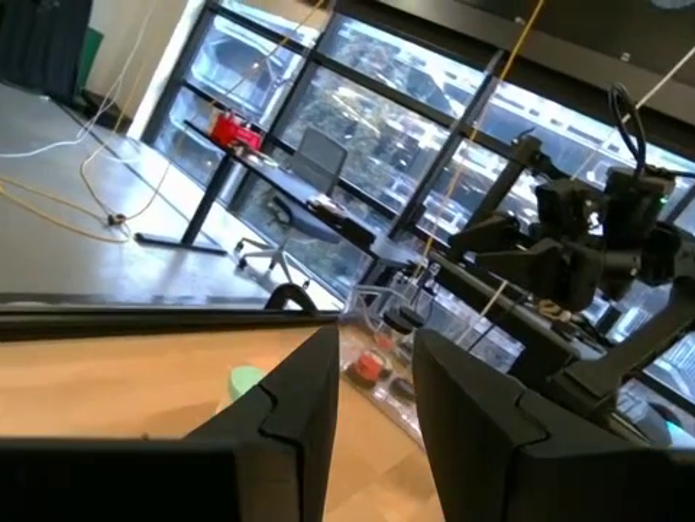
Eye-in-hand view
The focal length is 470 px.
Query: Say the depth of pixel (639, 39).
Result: approx. 9.4 feet
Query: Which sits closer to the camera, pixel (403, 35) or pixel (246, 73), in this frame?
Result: pixel (403, 35)
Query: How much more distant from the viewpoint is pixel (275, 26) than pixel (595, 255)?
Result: approx. 12.6 feet
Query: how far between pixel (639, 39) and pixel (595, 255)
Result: approx. 10.4 feet
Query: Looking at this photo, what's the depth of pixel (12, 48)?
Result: approx. 12.5 feet
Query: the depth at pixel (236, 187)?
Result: approx. 13.6 feet
